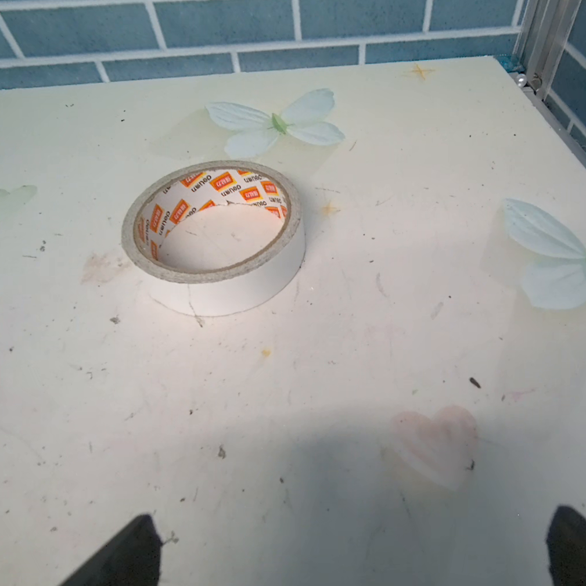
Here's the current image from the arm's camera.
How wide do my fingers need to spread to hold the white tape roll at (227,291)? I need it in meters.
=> 0.088
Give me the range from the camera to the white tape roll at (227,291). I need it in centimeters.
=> 19.0
